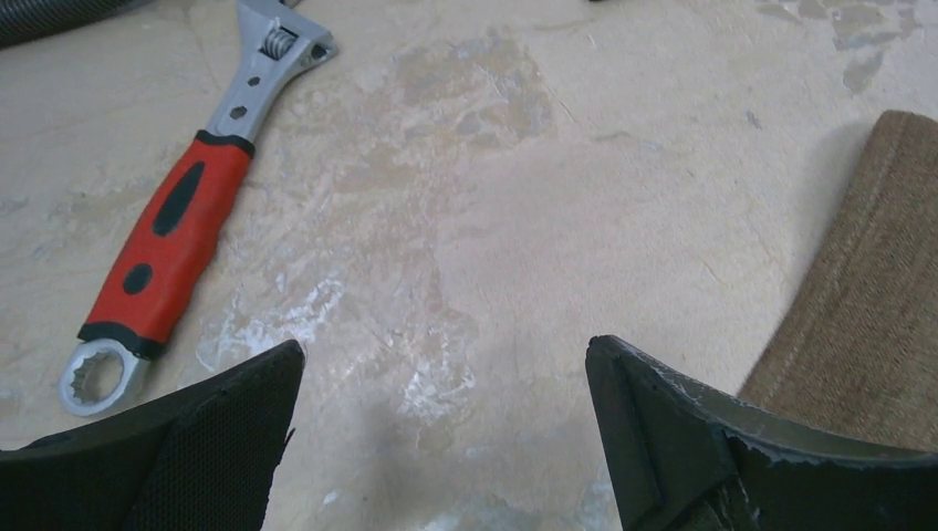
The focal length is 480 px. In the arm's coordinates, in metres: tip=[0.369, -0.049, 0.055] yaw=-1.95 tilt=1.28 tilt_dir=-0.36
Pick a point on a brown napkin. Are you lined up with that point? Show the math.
Brown napkin: pixel (845, 373)
Going straight down, the gripper lands at: (464, 381)
Gap right in the image ≈ 0.136 m
Gap up in the image ≈ -0.003 m
Image right, in the arm's axes = (cos(yaw), sin(yaw)) = (cos(-1.95), sin(-1.95)) = (-0.370, -0.929)
Image up, in the arm's axes = (-sin(yaw), cos(yaw)) = (0.929, -0.370)
Move = gap right × image right + gap up × image up = 0.136 × (-0.370, -0.929) + (-0.003) × (0.929, -0.370) = (-0.053, -0.125) m
Target = tip + move = (0.369, -0.049) + (-0.053, -0.125) = (0.316, -0.174) m
Length of the move = √((-0.053)² + (-0.125)²) = 0.136 m
Lined up (within 0.02 m)? 0.136 ≥ 0.02, so no
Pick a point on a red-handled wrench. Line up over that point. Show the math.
Red-handled wrench: pixel (288, 44)
Going straight down, the gripper lands at: (464, 381)
Gap right in the image ≈ -0.093 m
Gap up in the image ≈ 0.175 m
Image right, in the arm's axes = (cos(yaw), sin(yaw)) = (cos(-1.95), sin(-1.95)) = (-0.370, -0.929)
Image up, in the arm's axes = (-sin(yaw), cos(yaw)) = (0.929, -0.370)
Move = gap right × image right + gap up × image up = -0.093 × (-0.370, -0.929) + 0.175 × (0.929, -0.370) = (0.197, 0.022) m
Target = tip + move = (0.369, -0.049) + (0.197, 0.022) = (0.566, -0.027) m
Length of the move = √(0.197² + 0.022²) = 0.198 m
Already lined up (within 0.02 m)? 0.198 ≥ 0.02, so no
